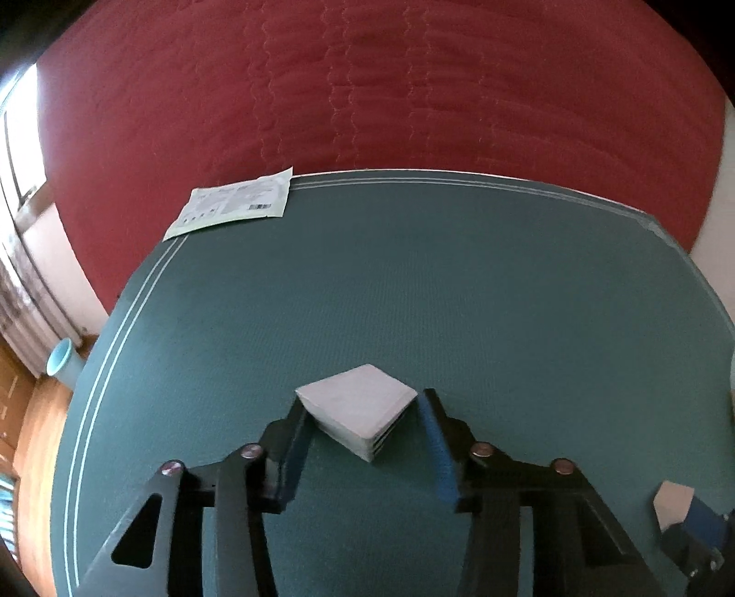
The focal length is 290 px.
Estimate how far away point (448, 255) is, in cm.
19.9
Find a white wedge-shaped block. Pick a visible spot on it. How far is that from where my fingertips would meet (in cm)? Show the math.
Where the fingertips would meet: at (370, 395), depth ≈ 13.1 cm
White wedge-shaped block: at (359, 411), depth ≈ 10.2 cm
Ahead = object depth - fingertip depth = 10.2 - 13.1 = -2.9 cm
Right of the fingertips ≈ -0.4 cm
Down from the fingertips ≈ -0.1 cm
Distance = √(ahead² + right² + down²) = √((-2.9)² + (-0.4)² + (-0.1)²) = 2.9 cm
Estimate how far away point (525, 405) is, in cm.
12.3
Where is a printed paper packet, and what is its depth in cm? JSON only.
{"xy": [232, 207], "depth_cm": 25.6}
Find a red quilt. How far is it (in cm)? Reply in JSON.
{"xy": [368, 92], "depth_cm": 26.6}
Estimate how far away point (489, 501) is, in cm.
5.5
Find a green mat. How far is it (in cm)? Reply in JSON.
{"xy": [414, 285], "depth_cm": 18.0}
